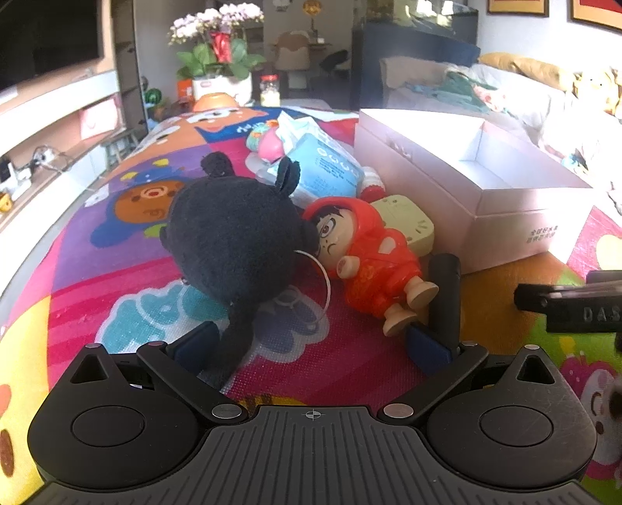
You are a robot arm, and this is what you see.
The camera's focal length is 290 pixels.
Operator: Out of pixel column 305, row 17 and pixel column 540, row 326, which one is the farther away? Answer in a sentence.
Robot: Given pixel column 305, row 17 and pixel column 540, row 326, the farther one from the lens is pixel column 305, row 17.
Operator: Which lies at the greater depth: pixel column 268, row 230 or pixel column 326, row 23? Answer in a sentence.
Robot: Comparing how far pixel column 268, row 230 and pixel column 326, row 23 are from the camera, the farther is pixel column 326, row 23.
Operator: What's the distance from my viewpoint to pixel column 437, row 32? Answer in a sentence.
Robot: The camera sees pixel column 437, row 32 at a depth of 1.59 meters.
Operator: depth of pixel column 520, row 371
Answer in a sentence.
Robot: The distance between the camera and pixel column 520, row 371 comes out to 0.07 meters.
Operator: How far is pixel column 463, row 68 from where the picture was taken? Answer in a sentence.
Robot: The photo places pixel column 463, row 68 at a depth of 1.52 meters.
